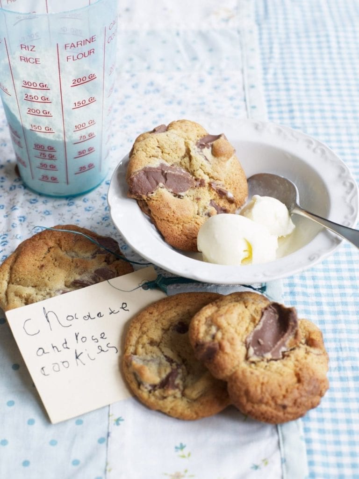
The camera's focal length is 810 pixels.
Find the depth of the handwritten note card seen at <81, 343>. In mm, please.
513
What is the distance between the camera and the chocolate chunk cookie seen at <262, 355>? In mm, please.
475
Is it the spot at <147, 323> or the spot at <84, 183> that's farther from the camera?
spot at <84, 183>
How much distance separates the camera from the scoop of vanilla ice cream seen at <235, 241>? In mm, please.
520
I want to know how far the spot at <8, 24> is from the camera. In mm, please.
537
